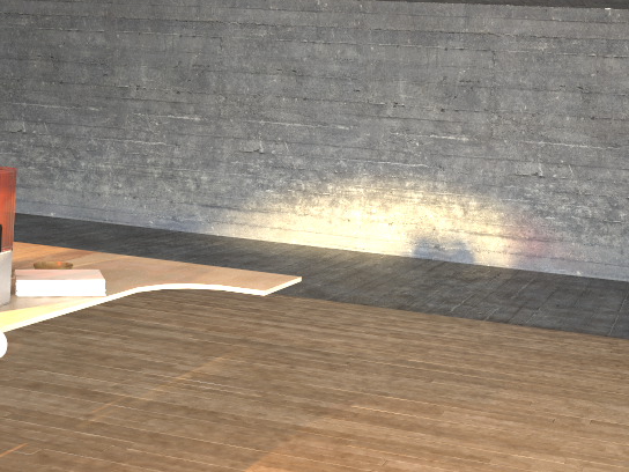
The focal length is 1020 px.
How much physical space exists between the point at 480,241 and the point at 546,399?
491 cm

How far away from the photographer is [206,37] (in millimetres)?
11051

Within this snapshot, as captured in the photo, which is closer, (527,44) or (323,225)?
(527,44)

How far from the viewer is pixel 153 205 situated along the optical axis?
11.5 metres

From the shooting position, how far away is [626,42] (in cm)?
944

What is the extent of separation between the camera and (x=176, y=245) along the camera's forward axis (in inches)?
408

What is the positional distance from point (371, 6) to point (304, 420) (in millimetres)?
6389

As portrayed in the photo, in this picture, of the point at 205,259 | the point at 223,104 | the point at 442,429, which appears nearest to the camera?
the point at 442,429

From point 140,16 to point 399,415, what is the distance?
296 inches

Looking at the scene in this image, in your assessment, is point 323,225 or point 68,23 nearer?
point 323,225

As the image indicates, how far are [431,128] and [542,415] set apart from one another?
18.1ft

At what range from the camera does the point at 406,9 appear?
33.4 ft

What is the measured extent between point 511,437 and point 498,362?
1363mm

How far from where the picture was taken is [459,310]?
7908 mm

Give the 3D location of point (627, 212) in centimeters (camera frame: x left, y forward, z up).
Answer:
(-299, 961, 22)

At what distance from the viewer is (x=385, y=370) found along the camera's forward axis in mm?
5766

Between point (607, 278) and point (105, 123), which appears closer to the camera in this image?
point (607, 278)

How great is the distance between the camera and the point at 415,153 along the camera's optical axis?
10.3 m

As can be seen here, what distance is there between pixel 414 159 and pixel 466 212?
76 cm

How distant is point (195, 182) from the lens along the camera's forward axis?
11.3 metres

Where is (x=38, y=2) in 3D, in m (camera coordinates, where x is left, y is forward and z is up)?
(3.16, 11.78, 2.68)

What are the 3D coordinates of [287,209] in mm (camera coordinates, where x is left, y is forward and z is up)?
(285, 10907, 282)

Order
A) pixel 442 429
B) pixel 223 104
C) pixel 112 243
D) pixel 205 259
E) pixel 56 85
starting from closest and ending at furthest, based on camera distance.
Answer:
pixel 442 429
pixel 205 259
pixel 112 243
pixel 223 104
pixel 56 85
